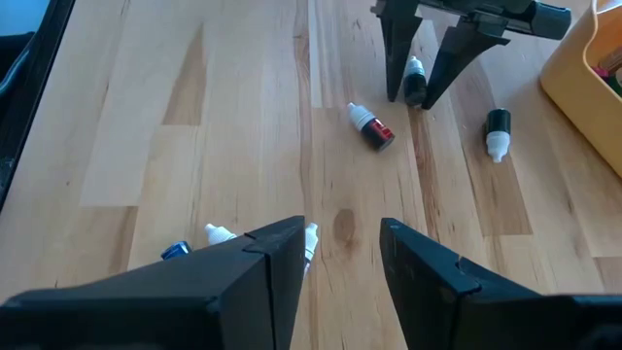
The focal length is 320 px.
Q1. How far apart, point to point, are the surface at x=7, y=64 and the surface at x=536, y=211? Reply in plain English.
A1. About 0.466 metres, straight-line.

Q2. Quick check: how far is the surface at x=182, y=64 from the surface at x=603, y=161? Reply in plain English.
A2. About 0.395 metres, straight-line.

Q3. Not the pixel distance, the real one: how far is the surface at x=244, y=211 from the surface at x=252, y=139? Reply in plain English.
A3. Around 0.062 metres, point to point.

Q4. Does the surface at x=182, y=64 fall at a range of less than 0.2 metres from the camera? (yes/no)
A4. no

